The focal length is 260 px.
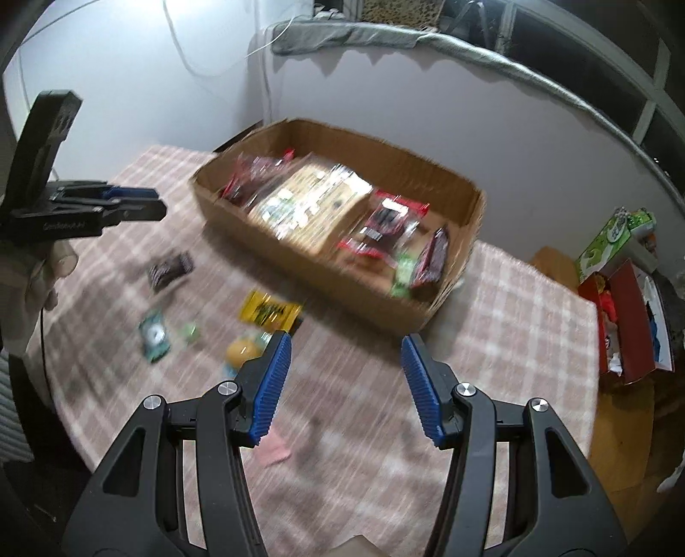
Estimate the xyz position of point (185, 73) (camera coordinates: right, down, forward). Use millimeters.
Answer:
(-362, -453, 393)

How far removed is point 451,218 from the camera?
0.275 meters

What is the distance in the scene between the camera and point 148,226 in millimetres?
266

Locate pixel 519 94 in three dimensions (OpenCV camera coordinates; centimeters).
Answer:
(39.4, -39.6, 39.0)

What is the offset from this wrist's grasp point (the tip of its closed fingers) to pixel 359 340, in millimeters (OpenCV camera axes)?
(12, 19, 75)

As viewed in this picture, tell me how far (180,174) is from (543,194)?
80.8cm

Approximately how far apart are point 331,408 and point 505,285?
21.0 centimetres

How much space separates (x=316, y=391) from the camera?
179 millimetres

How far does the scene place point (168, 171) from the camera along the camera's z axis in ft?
1.109

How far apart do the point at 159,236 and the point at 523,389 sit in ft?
1.362

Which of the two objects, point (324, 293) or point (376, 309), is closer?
point (376, 309)

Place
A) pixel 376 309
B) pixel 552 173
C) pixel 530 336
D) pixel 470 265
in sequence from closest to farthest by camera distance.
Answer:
pixel 376 309 < pixel 530 336 < pixel 470 265 < pixel 552 173

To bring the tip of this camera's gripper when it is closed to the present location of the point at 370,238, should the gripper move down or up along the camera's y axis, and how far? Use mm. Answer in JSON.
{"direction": "up", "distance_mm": 64}

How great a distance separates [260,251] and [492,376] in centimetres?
23.0

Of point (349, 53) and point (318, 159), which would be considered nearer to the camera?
point (318, 159)

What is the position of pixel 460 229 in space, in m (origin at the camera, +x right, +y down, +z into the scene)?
(0.130, -0.047, 0.273)

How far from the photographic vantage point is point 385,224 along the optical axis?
0.751 ft

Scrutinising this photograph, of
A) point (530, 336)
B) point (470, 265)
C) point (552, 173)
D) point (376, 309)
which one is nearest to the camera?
point (376, 309)

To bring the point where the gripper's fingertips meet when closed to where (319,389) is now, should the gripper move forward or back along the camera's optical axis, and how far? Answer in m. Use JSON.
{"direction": "forward", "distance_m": 0.051}

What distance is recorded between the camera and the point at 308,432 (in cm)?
16.0

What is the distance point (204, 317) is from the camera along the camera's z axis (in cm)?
20.7

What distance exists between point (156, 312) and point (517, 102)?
29.04 inches

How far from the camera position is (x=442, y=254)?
20.7cm

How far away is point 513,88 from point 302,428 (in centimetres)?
69.6

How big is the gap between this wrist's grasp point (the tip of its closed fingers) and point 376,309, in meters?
0.055

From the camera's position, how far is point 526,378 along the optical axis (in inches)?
7.15

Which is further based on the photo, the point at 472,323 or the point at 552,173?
the point at 552,173
